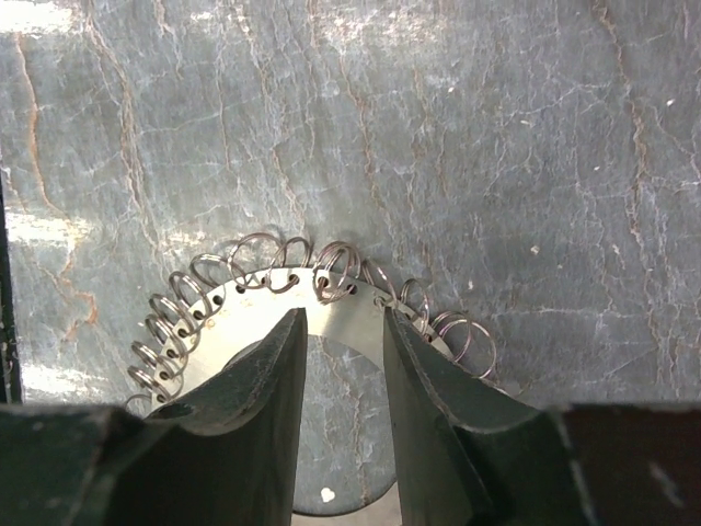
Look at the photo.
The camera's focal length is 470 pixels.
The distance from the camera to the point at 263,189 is 0.180 m.
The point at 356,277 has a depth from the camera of 0.182 m.
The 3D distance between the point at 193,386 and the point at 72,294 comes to 0.066 m.
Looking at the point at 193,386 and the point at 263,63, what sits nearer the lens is the point at 263,63.
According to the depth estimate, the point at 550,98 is 0.158 m from the camera.
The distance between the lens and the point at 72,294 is 0.205 m.
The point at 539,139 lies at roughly 0.161 m from the camera.
